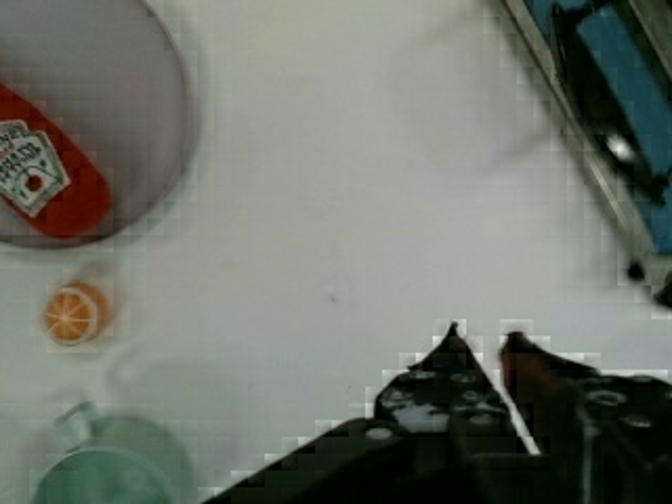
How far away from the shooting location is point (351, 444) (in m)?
0.101

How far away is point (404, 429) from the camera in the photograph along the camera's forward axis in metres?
0.109

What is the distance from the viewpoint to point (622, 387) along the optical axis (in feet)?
0.428

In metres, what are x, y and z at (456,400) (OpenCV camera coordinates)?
(0.023, 0.028, 0.121)

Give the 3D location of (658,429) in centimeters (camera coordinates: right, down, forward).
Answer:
(5.5, 3.1, 11.0)

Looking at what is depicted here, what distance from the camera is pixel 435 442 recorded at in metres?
0.102

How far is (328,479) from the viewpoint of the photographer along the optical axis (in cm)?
8.9

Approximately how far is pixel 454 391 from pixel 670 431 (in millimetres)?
38

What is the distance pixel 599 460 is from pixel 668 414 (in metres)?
0.020

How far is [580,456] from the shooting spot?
0.132 metres

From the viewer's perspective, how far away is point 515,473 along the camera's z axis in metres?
0.080

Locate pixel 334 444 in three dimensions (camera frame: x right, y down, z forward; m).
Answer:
(0.000, 0.029, 0.100)

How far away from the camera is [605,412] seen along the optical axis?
0.404ft

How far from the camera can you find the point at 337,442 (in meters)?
0.100
